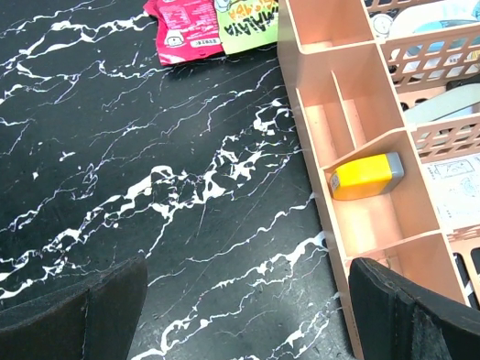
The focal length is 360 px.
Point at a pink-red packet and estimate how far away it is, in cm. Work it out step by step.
Location: (187, 37)
Edges: (158, 32), (216, 21)
Apparent span = √((216 − 158)² + (32 − 21)²) = 59 px
Physical span ≈ 6.4 cm
Depth = focal length × physical span / apparent span = 360 × 6.4 / 59 = 39.1 cm
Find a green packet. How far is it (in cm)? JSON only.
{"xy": [247, 22], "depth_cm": 38.0}
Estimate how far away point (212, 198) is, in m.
0.343
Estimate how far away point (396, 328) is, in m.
0.101
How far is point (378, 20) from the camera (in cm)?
35.8
